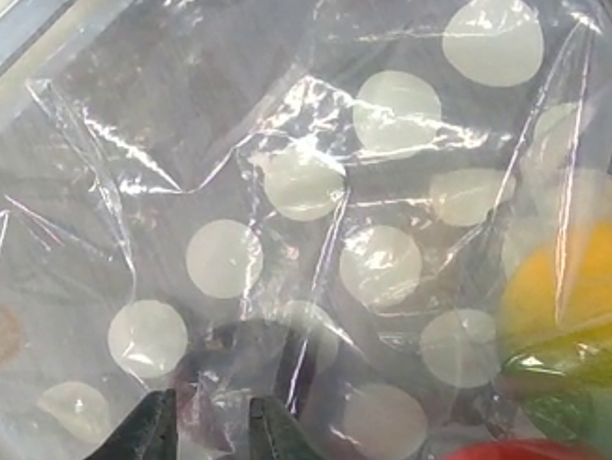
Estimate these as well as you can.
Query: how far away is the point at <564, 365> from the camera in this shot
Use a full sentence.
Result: The range from the camera to the point at <564, 365> is 191 mm.
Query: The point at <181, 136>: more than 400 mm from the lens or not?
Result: No.
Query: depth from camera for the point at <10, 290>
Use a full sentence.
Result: The point at <10, 290> sits 272 mm from the camera.
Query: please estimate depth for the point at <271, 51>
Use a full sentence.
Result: The camera sees the point at <271, 51> at a depth of 282 mm.
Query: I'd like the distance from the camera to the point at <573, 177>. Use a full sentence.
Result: The depth of the point at <573, 177> is 252 mm.
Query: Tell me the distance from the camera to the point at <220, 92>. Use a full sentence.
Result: Relative to the camera, the point at <220, 92> sits at a depth of 283 mm.
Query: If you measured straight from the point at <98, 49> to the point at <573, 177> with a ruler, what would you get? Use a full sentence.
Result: Between the point at <98, 49> and the point at <573, 177>, the distance is 176 mm.
